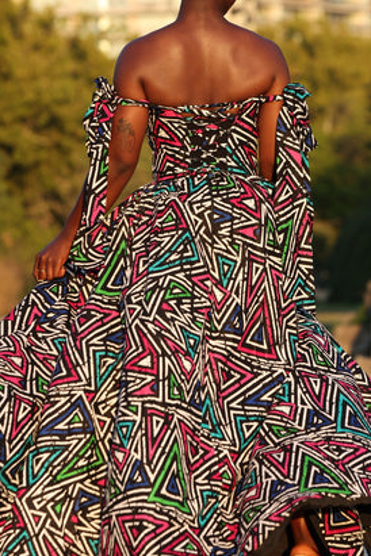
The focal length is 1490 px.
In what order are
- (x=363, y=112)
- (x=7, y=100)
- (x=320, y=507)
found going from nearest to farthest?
(x=320, y=507) → (x=7, y=100) → (x=363, y=112)

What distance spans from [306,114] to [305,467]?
1262 millimetres

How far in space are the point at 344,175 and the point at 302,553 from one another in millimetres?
49489

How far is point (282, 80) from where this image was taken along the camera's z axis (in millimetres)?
4536

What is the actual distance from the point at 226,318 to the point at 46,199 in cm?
5157

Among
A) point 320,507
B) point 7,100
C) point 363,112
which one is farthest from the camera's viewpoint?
point 363,112

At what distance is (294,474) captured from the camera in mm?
3984

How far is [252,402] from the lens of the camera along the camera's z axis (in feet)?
13.8

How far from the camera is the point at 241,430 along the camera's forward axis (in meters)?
4.17

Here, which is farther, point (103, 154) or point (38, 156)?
point (38, 156)

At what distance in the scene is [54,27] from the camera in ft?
189

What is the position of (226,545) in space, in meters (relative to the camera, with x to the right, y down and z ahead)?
(0.11, 0.72, 3.99)

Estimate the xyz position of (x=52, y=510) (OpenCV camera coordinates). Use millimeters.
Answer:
(-372, 649, 4153)

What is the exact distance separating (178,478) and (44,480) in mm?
408

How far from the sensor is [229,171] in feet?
14.9

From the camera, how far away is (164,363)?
4.22 meters

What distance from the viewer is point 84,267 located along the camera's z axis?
14.9 feet

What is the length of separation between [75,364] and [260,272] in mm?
617

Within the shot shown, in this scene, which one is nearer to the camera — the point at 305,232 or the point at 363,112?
the point at 305,232

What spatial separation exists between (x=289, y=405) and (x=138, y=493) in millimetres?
512

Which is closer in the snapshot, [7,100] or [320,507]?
[320,507]

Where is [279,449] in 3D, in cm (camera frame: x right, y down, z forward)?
(26, 47, 407)

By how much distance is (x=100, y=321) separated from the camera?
14.5ft
